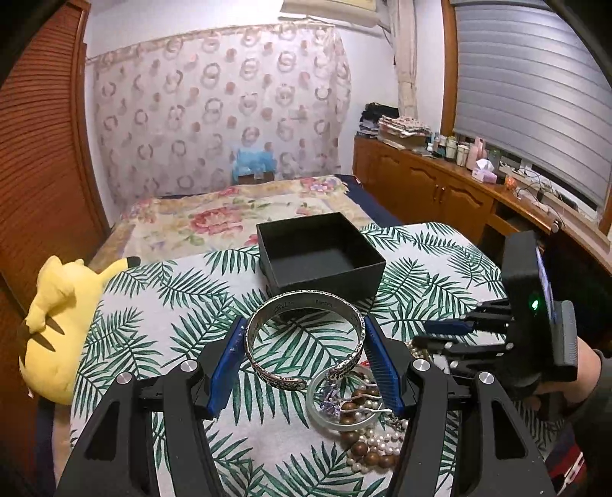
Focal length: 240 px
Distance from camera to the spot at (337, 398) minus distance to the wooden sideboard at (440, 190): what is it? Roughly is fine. -111 cm.
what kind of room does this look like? it looks like a bedroom, with a bed, a curtain and a long cabinet by the window.
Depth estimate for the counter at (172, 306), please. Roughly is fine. 27 cm.
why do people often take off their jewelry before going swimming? it can slip off and get lost, and the water's chlorine or salt can damage it.
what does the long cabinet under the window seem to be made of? it seems to be made of brown wood.
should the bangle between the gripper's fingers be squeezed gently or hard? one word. gently
